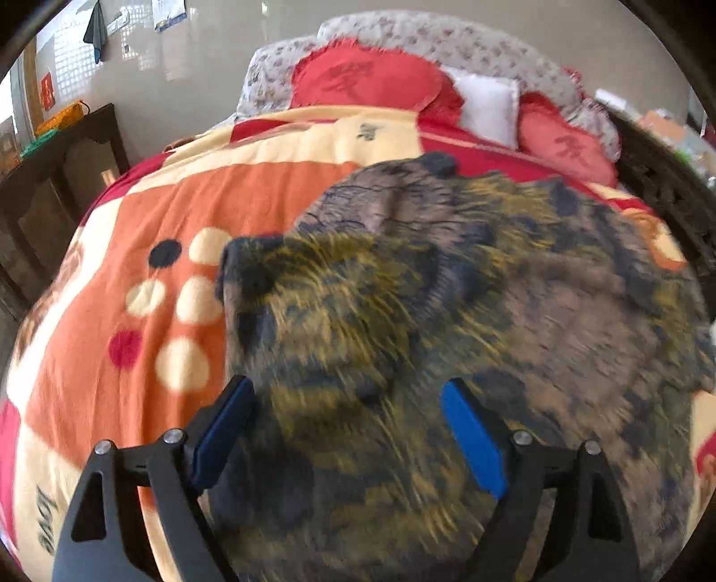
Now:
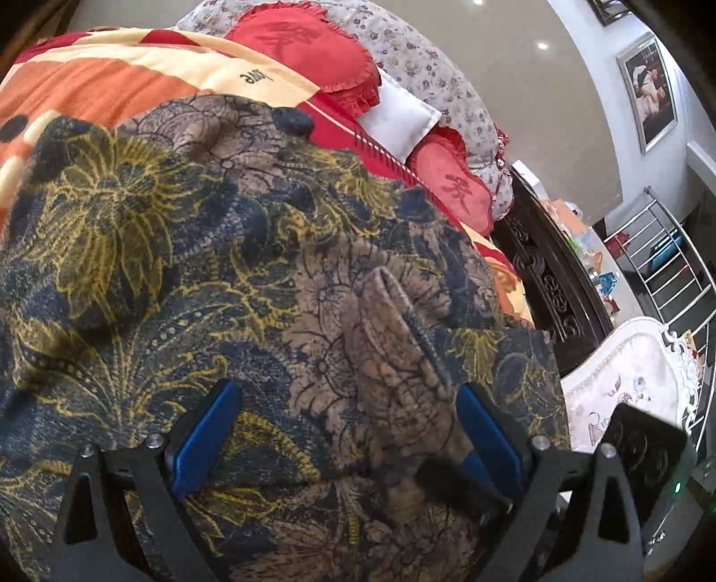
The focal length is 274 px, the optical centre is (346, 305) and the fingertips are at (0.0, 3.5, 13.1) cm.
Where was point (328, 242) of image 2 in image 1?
[522, 265]
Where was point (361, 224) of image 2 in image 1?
[537, 237]
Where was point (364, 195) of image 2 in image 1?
[528, 210]
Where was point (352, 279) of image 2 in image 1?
[549, 290]
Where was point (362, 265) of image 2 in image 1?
[552, 275]
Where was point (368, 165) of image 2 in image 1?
[508, 174]
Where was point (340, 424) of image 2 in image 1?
[568, 415]
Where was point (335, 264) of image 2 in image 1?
[532, 282]
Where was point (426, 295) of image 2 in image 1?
[607, 283]
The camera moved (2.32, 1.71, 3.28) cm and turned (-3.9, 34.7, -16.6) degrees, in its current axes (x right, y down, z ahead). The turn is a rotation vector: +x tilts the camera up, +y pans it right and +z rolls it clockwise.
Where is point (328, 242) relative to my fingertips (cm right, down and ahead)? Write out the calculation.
Match in image 1: (522, 265)
Lens distortion: too large to triangulate
Estimated depth ≈ 14.4 cm
Right of the camera = (x − centre x) × depth ÷ focal length = (328 − 346) × 14.4 ÷ 274 = -0.9 cm
Down from the camera = (y − centre y) × depth ÷ focal length = (242 − 305) × 14.4 ÷ 274 = -3.3 cm
From the fingertips = (right, down, depth) − fingertips = (-0.9, -3.3, 14.4) − (0.0, 3.5, 13.1) = (-0.9, -6.8, 1.3) cm
Between the fingers? no
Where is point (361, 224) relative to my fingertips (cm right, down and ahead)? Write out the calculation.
Match in image 1: (537, 237)
Lens distortion: too large to triangulate
Estimated depth ≈ 16.7 cm
Right of the camera ≈ 1.0 cm
Down from the camera ≈ -5.1 cm
From the fingertips = (right, down, depth) − fingertips = (1.0, -5.1, 16.7) − (0.0, 3.5, 13.1) = (1.0, -8.6, 3.6) cm
Between the fingers? no
